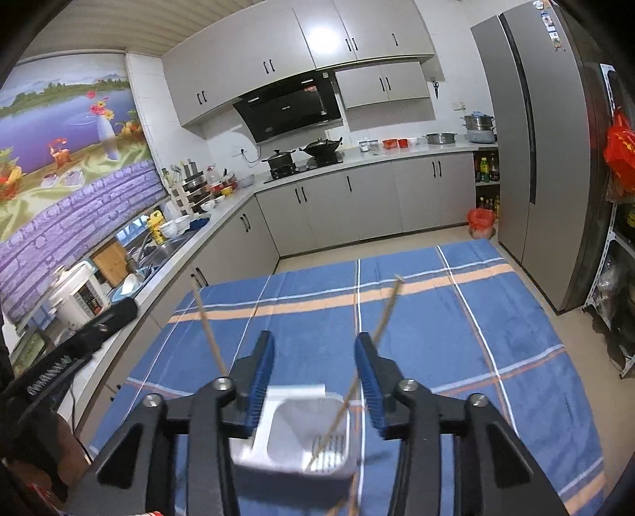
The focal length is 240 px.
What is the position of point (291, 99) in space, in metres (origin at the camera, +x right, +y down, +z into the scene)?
(-0.197, -1.578, 1.778)

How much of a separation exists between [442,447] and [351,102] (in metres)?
2.285

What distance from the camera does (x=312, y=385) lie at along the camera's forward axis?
0.318 metres

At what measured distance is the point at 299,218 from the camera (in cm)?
212.7

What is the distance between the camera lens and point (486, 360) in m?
0.254

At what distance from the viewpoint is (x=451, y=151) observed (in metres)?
1.613

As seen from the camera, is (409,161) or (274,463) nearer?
(274,463)

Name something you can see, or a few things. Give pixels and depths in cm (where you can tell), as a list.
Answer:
- holder (278, 420): 20.3 cm
- tilted chopstick (388, 309)

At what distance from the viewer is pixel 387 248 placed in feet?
6.704

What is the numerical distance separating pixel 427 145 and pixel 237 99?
182.0 cm

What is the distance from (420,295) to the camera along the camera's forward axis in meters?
0.398

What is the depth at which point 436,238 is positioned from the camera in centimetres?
193.6

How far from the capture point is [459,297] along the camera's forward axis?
36.0 centimetres

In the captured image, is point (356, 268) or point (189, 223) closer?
point (356, 268)

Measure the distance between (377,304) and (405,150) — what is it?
6.407ft

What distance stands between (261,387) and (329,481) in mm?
218

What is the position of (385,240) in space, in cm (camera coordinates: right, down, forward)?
(66.0, -31.3, 215.7)

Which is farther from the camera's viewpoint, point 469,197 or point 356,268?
point 469,197
